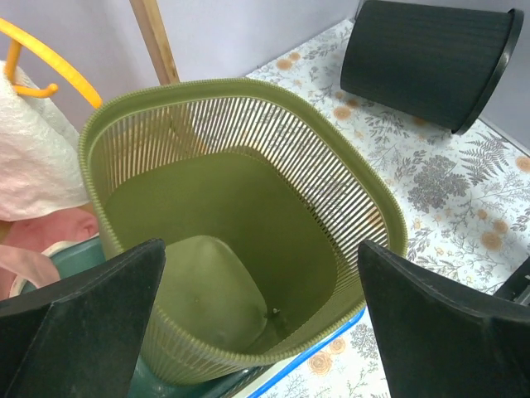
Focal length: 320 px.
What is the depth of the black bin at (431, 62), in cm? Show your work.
True span ≈ 27.8 cm
Edge pixels: (356, 21), (500, 76)
Apparent span = √((500 − 356)² + (76 − 21)²) = 154 px
Distance from the camera = focal length × true span ÷ apparent span = 320 × 27.8 ÷ 154 = 57.8 cm
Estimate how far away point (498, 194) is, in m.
0.666
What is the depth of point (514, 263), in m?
0.604
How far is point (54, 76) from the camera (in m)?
0.507
